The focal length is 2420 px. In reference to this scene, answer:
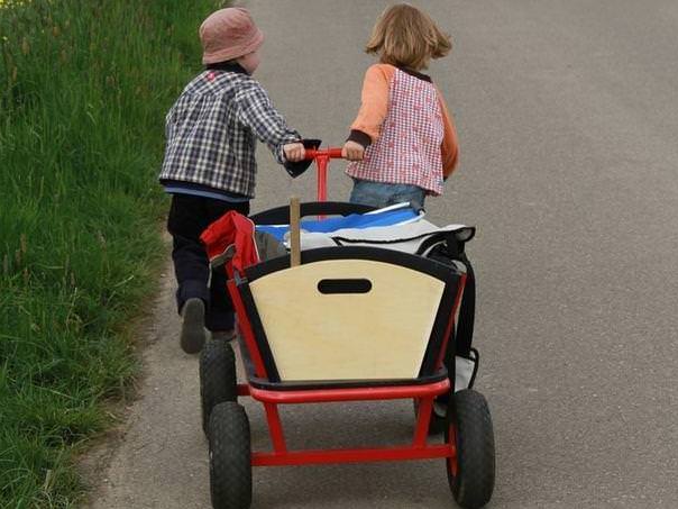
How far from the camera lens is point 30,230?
10002mm

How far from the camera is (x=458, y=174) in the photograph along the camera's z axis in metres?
14.0

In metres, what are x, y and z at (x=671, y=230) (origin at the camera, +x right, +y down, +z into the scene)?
(1.68, -0.12, 12.26)

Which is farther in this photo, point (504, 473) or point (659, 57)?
point (659, 57)

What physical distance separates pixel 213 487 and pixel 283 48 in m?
13.1

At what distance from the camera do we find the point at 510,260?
452 inches

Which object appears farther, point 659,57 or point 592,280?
point 659,57

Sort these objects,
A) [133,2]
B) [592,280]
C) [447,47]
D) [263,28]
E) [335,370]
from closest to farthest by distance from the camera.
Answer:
[335,370]
[447,47]
[592,280]
[133,2]
[263,28]

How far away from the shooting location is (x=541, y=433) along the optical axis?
8255 mm

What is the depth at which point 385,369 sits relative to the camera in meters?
7.01

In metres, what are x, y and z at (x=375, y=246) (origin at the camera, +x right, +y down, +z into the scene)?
(0.11, -0.02, 7.08)

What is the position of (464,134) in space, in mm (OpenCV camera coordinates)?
(801, -769, 15514)

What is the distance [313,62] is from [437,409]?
1146 cm

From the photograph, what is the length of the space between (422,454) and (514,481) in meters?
0.51

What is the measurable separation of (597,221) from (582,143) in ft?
8.87

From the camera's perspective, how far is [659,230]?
12236mm

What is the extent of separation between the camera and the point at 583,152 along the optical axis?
1470 cm

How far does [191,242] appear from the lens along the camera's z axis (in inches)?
377

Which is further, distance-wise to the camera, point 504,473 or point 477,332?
point 477,332

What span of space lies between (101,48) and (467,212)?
261cm

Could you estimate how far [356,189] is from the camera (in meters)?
8.86

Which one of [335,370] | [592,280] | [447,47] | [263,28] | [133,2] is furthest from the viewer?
[263,28]

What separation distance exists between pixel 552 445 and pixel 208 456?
1.15 m
